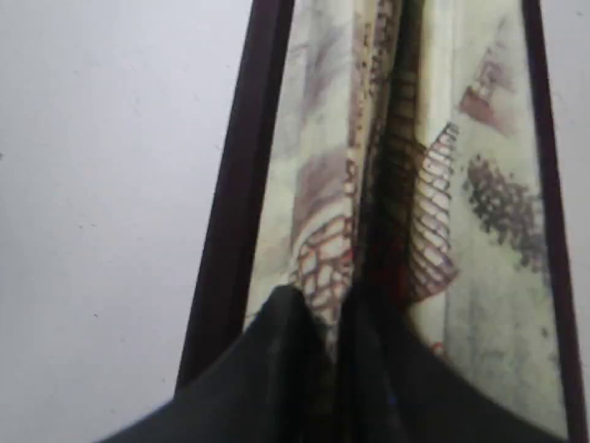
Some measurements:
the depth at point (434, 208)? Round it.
0.12 metres
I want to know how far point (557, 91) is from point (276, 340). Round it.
0.18 metres
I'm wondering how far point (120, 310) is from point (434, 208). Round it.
0.23 metres
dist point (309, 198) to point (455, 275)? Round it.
0.04 metres
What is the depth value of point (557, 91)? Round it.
0.22 metres
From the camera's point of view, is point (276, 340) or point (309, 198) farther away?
point (309, 198)
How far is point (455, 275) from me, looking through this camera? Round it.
0.12 metres
